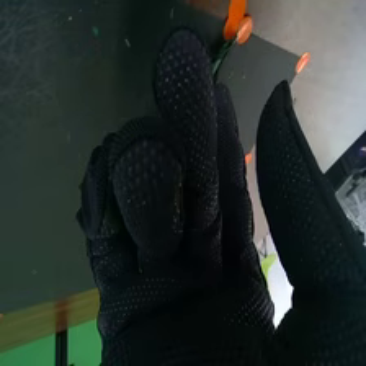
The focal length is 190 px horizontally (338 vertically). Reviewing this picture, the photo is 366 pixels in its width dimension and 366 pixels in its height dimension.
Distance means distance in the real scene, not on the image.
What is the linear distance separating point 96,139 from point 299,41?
0.670 feet

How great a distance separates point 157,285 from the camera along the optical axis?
69 millimetres

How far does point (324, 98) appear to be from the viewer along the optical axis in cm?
25.5

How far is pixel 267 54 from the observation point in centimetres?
18.0

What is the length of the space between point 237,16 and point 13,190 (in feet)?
0.685

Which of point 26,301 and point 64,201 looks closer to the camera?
point 64,201

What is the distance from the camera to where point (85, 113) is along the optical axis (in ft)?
0.476

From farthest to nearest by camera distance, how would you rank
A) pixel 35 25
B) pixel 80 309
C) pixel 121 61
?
pixel 80 309 > pixel 121 61 > pixel 35 25

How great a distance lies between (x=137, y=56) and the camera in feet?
0.444

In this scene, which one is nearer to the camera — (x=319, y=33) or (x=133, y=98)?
(x=133, y=98)

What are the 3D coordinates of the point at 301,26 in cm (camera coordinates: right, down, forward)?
(11.3, -8.5, 17.7)

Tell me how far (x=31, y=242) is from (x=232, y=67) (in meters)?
0.238

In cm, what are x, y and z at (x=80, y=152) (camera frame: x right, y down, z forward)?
(-9.2, -1.5, 16.3)

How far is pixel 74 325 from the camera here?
37.2 cm

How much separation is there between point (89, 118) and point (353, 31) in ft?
0.913

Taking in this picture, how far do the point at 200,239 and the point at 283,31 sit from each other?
6.32 inches

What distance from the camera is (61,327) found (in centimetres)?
35.9

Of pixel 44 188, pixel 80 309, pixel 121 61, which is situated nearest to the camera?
pixel 121 61

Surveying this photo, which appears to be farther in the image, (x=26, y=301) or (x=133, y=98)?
(x=26, y=301)

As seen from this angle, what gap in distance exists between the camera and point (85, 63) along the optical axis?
126 mm

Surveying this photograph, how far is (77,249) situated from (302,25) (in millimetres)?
292

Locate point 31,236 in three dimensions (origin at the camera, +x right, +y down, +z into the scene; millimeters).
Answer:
(-165, 33, 197)

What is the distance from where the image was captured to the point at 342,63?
225mm
